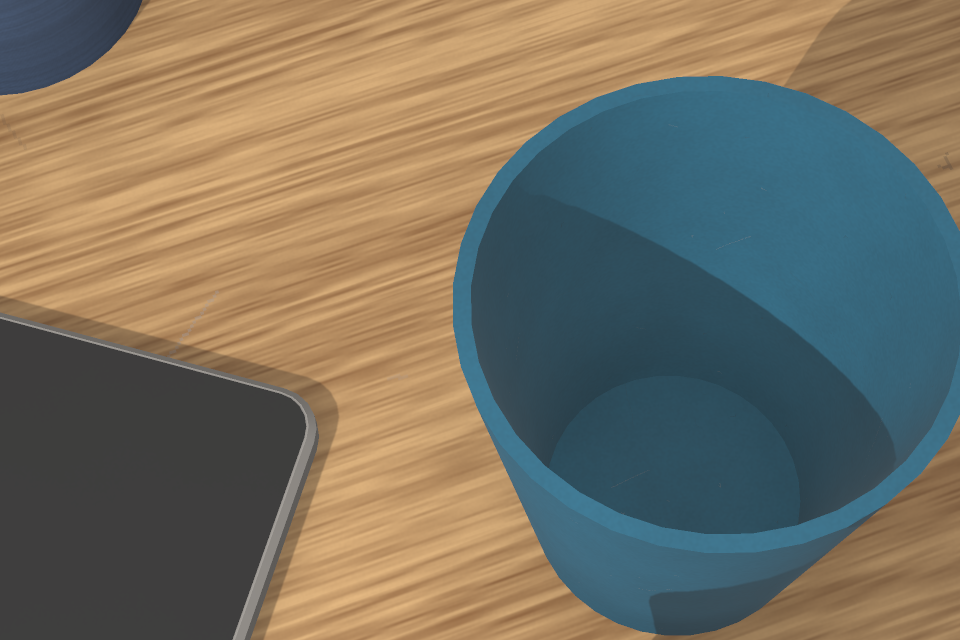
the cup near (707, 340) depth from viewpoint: 37 cm.
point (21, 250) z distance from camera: 41 cm.
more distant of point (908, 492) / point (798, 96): Point (908, 492).
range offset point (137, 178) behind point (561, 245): 9 cm.
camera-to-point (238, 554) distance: 37 cm.
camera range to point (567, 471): 38 cm.
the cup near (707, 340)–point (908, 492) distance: 5 cm.
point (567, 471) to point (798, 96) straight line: 11 cm.
